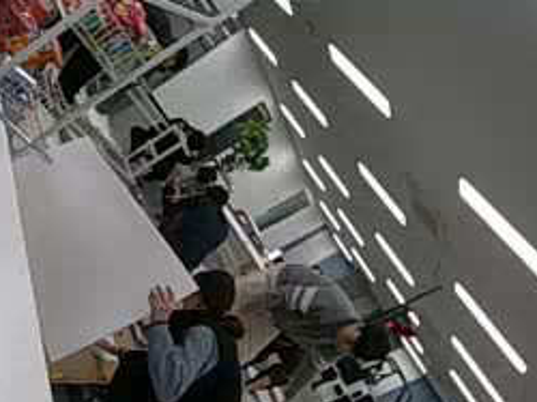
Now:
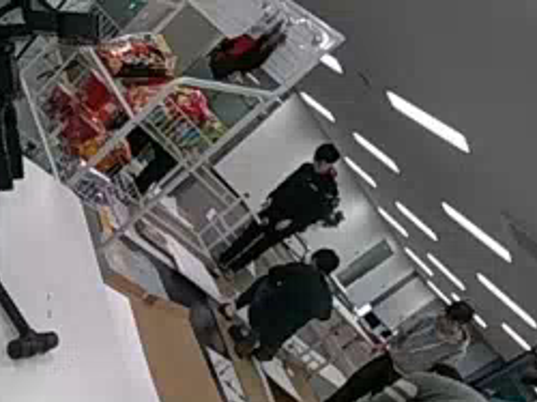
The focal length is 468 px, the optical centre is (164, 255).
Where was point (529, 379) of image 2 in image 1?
[398, 328]
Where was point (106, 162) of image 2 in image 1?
[33, 62]
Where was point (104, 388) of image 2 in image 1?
[3, 279]
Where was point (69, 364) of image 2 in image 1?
out of view
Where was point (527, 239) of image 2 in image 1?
[420, 206]
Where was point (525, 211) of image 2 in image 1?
[424, 181]
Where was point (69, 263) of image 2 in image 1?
out of view
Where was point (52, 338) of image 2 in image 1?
out of view
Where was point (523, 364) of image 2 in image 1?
[395, 315]
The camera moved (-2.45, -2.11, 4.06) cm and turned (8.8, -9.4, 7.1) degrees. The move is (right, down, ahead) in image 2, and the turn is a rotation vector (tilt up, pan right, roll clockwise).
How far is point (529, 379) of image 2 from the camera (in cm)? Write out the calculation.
Same point in image 1: (398, 328)
Lens distortion: small
Without the rotation = (398, 328) rotated by (-8.8, 9.4, -7.1) degrees = (528, 377)
Disparity in y = 377 - 379 = -2 px, too small to triangulate
Depth by eye ≈ 551.3 cm
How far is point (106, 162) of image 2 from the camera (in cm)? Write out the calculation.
Same point in image 1: (33, 62)
Lens distortion: small
Without the rotation = (33, 62) rotated by (-8.8, 9.4, -7.1) degrees = (100, 158)
Disparity in x = 100 - 106 = -6 px, too small to triangulate
Depth by eye ≈ 147.0 cm
